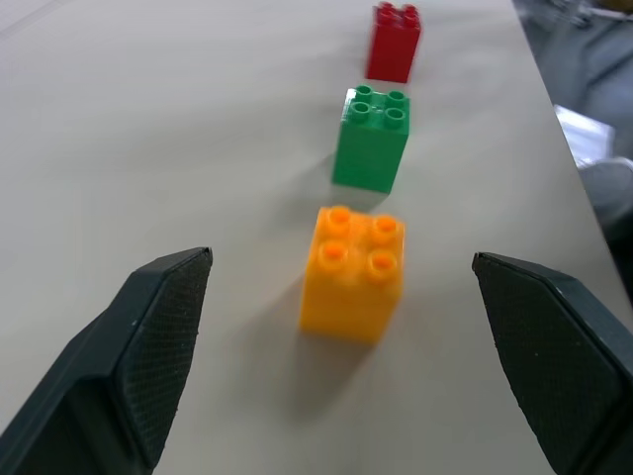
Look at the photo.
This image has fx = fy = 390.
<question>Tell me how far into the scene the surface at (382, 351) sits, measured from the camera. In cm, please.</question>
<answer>It's about 14.1cm away.</answer>
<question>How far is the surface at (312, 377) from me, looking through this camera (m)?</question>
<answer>0.134m or so.</answer>
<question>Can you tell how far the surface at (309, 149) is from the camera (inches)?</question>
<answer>Roughly 8.5in from the viewpoint.</answer>
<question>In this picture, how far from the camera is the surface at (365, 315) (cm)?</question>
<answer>The surface at (365, 315) sits about 13.1cm away.</answer>
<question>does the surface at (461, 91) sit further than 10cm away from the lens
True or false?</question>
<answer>True.</answer>
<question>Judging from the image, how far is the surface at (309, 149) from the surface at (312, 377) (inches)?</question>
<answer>Around 5.0in.</answer>
